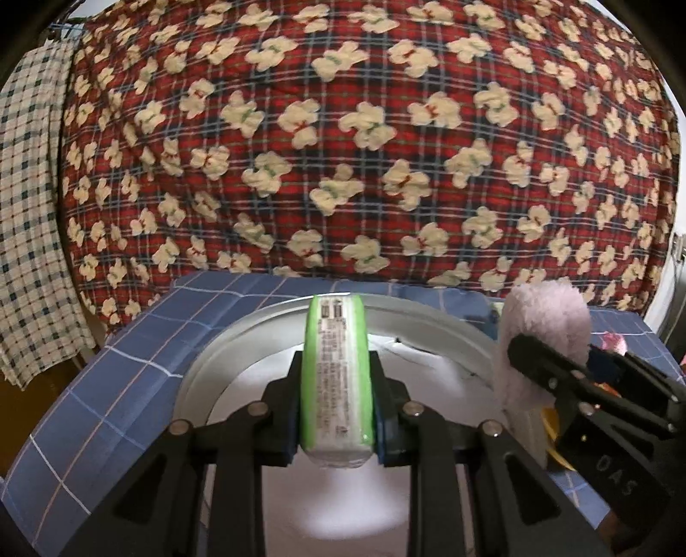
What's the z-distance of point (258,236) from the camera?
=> Approx. 431 mm
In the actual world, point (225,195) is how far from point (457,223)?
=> Approx. 376 mm
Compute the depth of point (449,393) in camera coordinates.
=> Approx. 226 mm
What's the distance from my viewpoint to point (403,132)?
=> Approx. 306 mm
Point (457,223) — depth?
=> Approx. 370 mm
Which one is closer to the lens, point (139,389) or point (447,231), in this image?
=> Point (139,389)
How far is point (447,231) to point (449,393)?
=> Approx. 257 mm
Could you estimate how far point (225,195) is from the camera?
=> Approx. 385 mm
